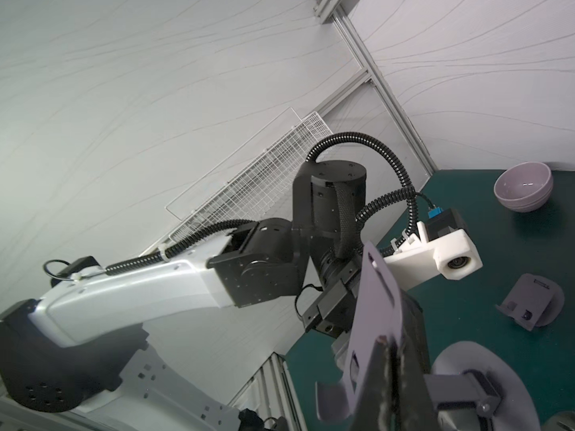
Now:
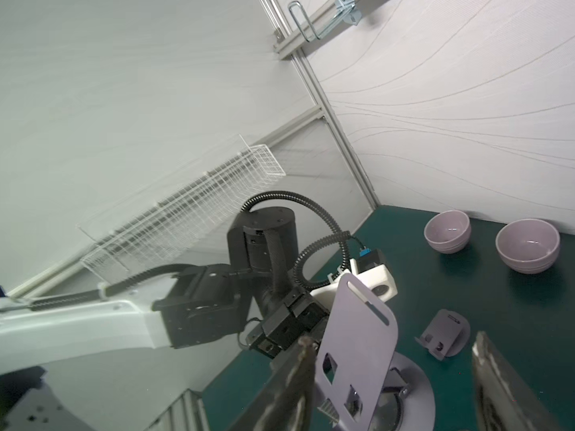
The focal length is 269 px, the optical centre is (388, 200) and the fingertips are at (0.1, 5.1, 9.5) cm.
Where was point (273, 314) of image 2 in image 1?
[329, 291]
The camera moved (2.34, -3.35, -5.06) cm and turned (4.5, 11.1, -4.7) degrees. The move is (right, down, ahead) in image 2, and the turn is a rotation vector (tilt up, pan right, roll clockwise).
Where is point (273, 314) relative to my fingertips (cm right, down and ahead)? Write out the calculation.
In image 1: (329, 291)
Lens distortion: small, but non-square pixels can throw off triangulation
Estimated depth ≈ 25.7 cm
Right of the camera ≈ -11.1 cm
Down from the camera ≈ 10.3 cm
From the fingertips = (right, down, depth) - fingertips = (-11.1, 10.3, 25.7) - (0.1, 5.1, 9.5) = (-11.2, 5.2, 16.2) cm
Between the fingers? no
